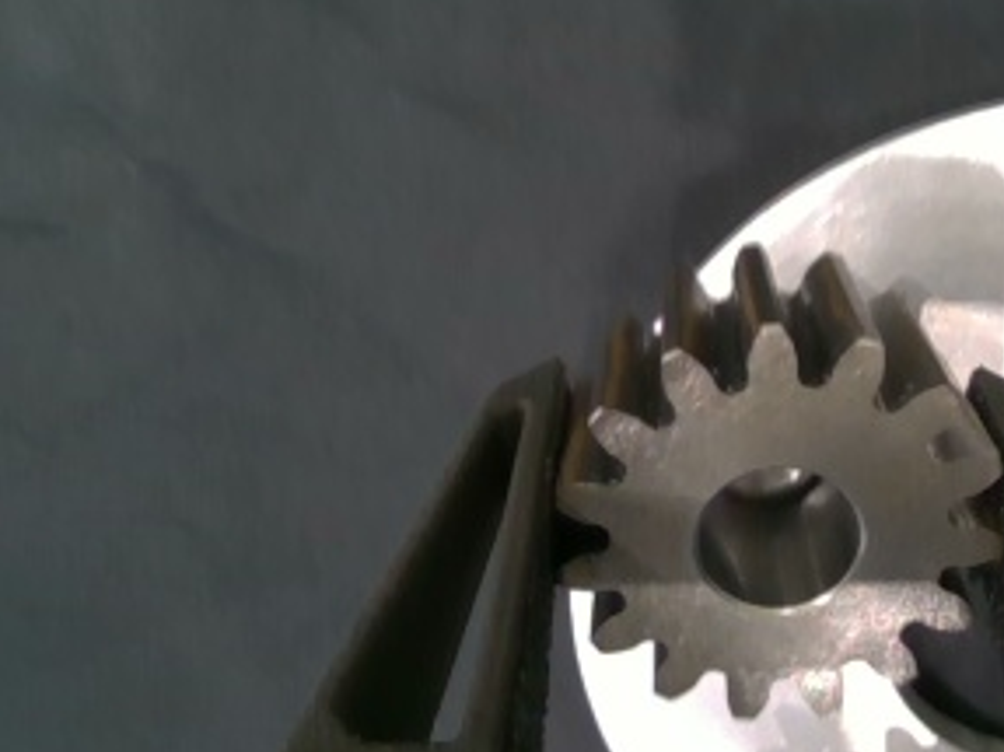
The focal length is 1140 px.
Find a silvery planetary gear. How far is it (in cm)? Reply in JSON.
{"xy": [781, 459], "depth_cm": 10.4}
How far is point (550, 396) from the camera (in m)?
0.12
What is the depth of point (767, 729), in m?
0.17
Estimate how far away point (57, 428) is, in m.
0.17
